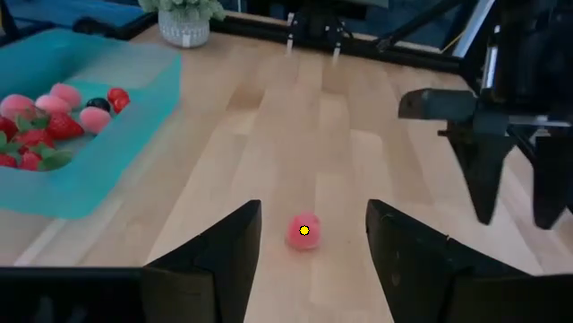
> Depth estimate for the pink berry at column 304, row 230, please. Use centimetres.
26.1
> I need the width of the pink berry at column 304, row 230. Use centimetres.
3.0
